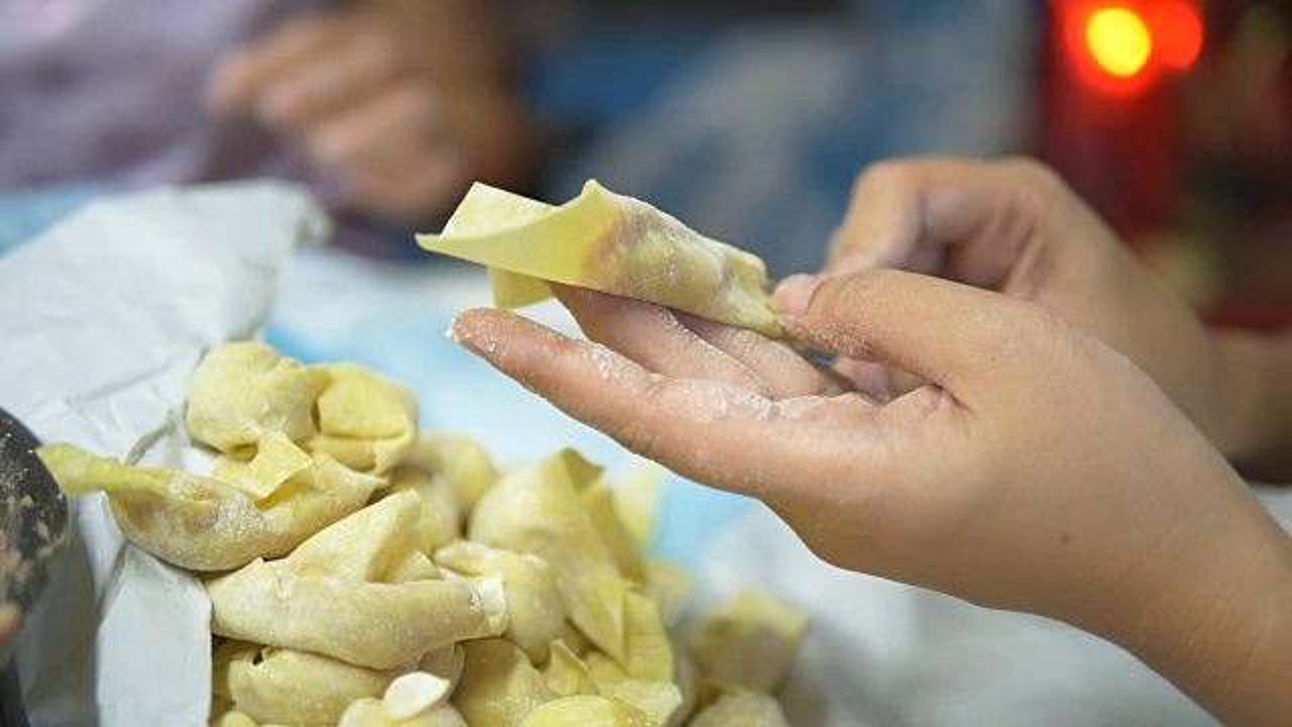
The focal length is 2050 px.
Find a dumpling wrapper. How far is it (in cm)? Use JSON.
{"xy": [604, 253], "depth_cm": 42.3}
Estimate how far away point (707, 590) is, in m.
0.545
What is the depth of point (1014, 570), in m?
0.404
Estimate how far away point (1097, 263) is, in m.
0.550
